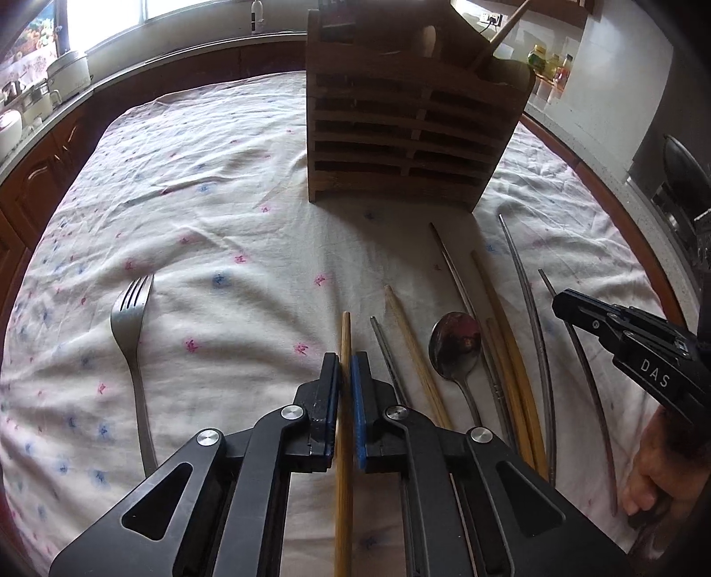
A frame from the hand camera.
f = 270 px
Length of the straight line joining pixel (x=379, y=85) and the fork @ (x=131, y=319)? Roughly 194 mm in a straight line.
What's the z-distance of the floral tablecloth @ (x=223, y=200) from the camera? 188 mm.
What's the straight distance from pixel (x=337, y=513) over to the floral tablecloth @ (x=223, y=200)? That's roughly 212 mm.
